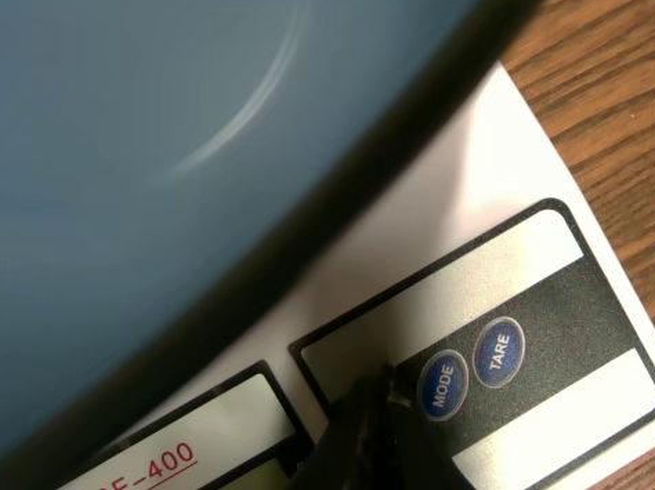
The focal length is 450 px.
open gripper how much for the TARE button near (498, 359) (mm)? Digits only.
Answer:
11
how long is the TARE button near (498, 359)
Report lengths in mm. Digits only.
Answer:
16
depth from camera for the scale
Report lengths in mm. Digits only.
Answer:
98
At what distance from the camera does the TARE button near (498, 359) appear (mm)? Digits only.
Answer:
98
